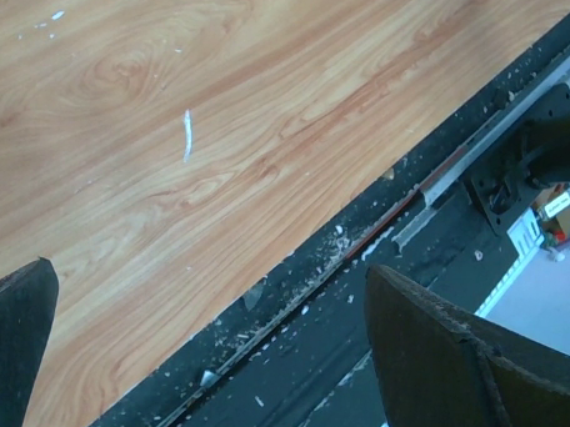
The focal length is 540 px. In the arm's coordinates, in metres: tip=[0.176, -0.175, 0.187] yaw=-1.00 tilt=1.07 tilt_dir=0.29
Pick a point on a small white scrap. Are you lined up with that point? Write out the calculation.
Small white scrap: at (185, 144)
Going straight down, the gripper lands at: (62, 269)
Offset right in the image ≈ 0.075 m
Offset up in the image ≈ 0.082 m
Image right, in the arm's axes = (cos(yaw), sin(yaw)) = (cos(-1.00), sin(-1.00)) = (0.540, -0.841)
Image up, in the arm's axes = (-sin(yaw), cos(yaw)) = (0.841, 0.540)
Move = offset right * image right + offset up * image up = 0.075 * (0.540, -0.841) + 0.082 * (0.841, 0.540) = (0.109, -0.019) m
Target = tip + move = (0.176, -0.175) + (0.109, -0.019) = (0.285, -0.194) m
Distance to move = sqrt(0.109^2 + (-0.019)^2) = 0.111 m
Lined up (within 0.02 m)? 0.111 >= 0.02, so no
